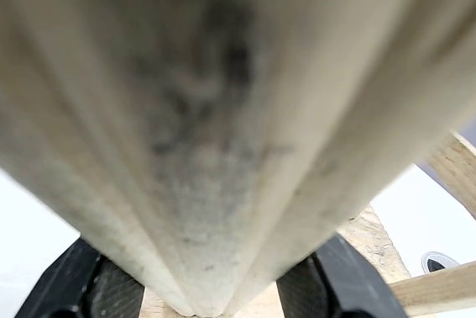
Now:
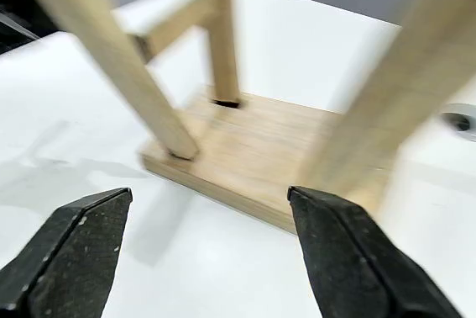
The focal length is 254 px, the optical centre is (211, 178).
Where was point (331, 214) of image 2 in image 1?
on the gripper
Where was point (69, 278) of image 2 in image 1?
on the gripper
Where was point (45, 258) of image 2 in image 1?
on the gripper
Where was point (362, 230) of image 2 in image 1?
on the gripper
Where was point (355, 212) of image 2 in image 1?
on the gripper
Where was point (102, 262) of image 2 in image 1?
on the gripper
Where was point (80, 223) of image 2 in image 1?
on the gripper
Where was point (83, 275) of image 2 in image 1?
on the gripper
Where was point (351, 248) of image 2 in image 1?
on the gripper
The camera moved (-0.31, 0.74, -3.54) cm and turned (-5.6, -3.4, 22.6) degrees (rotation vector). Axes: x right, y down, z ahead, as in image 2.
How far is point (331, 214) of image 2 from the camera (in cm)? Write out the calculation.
Match in image 1: it moves with the camera, so can't triangulate
Depth by eye ≈ 7.0 cm
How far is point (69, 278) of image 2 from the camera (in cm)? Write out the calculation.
Match in image 1: it moves with the camera, so can't triangulate
Depth by eye ≈ 6.1 cm
